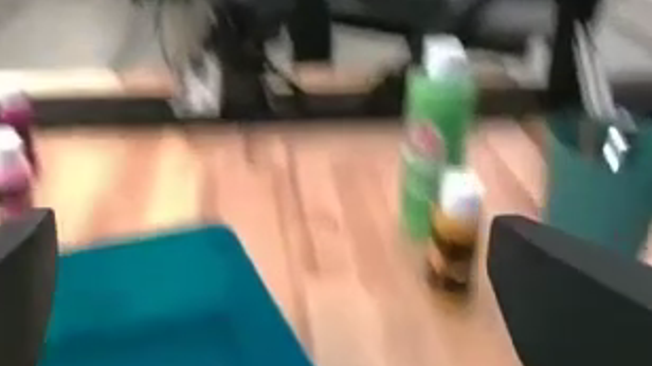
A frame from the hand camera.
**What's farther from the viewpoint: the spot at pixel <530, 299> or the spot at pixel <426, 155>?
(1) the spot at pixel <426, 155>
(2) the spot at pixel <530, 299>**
(1)

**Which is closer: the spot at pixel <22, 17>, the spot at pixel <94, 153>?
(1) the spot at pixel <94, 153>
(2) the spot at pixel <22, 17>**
(1)

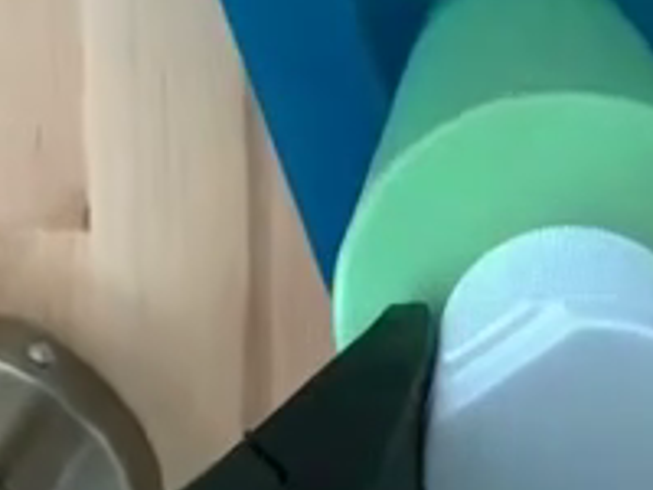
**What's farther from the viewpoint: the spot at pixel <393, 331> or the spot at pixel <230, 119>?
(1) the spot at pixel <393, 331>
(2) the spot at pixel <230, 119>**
(2)

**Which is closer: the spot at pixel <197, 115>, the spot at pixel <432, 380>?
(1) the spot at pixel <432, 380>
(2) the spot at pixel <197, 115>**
(1)

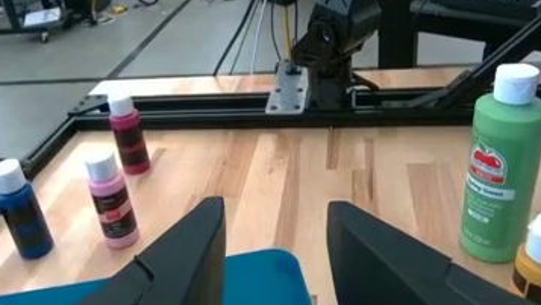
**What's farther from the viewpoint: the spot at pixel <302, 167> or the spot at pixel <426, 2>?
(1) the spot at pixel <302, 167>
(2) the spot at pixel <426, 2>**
(2)

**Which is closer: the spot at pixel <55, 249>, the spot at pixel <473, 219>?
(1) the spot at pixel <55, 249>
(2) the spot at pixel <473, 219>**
(2)

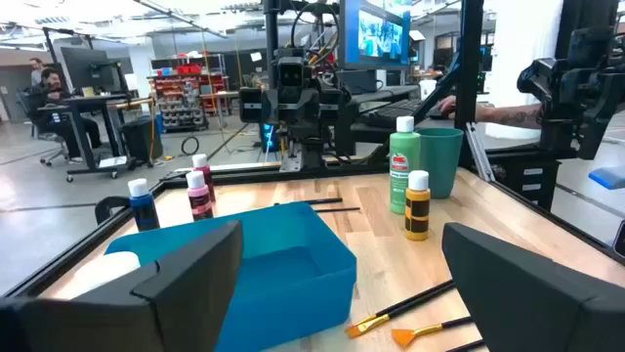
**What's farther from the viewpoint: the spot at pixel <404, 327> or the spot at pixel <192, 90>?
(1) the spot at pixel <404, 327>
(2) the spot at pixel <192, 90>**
(2)

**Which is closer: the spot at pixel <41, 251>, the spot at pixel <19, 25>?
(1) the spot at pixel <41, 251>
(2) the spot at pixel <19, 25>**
(1)

